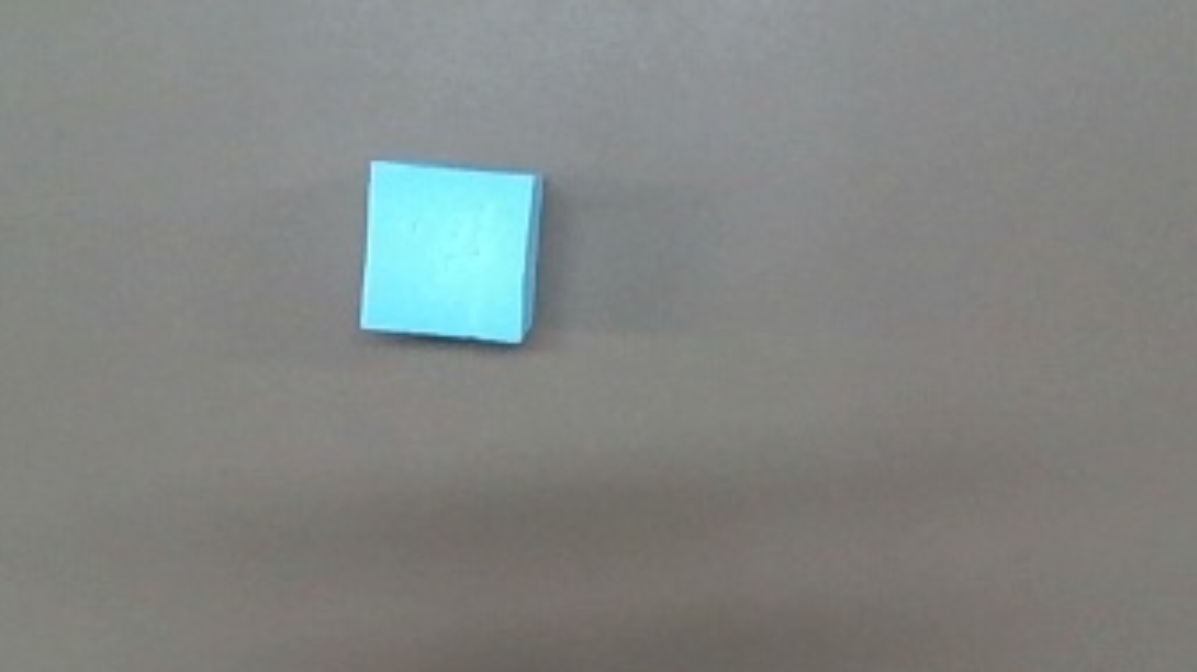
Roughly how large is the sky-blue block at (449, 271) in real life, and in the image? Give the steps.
Actual span ≈ 6.1 cm
Endpoints: (445, 338), (456, 171)
Span in the image = sqrt((456 - 445)^2 + (338 - 171)^2) = 167 px
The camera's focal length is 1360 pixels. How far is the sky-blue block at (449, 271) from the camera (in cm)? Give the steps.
Distance = focal length * actual span / span in the image = 1360 * 6.1 / 167 = 49.7 cm
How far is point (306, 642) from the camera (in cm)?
57.6
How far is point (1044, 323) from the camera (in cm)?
55.3
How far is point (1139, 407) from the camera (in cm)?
55.9
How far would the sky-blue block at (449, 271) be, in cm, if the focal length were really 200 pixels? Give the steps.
Distance = focal length * actual span / span in the image = 200 * 6.1 / 167 = 7.3 cm
